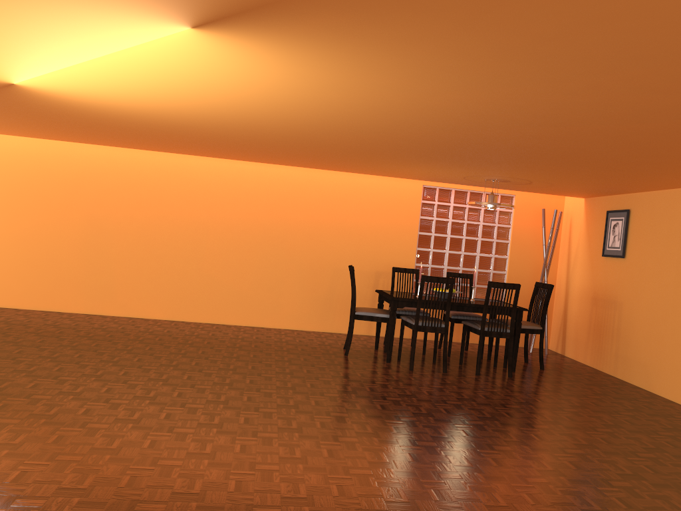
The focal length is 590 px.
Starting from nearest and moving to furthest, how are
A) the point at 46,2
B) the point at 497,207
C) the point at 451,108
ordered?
the point at 46,2, the point at 451,108, the point at 497,207

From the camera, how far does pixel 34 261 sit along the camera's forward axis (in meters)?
6.08

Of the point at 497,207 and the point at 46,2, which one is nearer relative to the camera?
the point at 46,2

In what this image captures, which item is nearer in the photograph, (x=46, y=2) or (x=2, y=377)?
(x=46, y=2)

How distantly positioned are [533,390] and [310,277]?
2.71 metres

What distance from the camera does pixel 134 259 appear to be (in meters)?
6.20

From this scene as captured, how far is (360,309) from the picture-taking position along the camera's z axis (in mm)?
5333

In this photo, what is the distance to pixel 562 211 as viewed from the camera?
22.1ft

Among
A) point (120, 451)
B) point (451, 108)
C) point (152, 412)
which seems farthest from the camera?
point (152, 412)

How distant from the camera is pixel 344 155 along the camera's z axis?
4.80m

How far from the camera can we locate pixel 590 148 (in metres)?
3.50

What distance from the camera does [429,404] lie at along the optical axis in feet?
12.8

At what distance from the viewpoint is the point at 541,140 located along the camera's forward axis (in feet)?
11.2

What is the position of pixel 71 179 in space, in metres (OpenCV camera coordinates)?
(-2.78, -0.79, 6.09)

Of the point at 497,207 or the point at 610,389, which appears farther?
the point at 497,207

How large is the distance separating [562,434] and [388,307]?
3154 millimetres

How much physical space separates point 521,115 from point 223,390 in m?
2.42

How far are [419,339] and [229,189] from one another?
2664 mm

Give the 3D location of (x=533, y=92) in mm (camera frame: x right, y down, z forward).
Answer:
(800, -673, 2442)

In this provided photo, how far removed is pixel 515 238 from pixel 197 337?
144 inches

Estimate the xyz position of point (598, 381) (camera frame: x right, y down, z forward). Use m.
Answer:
(2.27, 1.11, 5.20)

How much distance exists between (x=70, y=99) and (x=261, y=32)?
2.04 meters

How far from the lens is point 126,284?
620cm
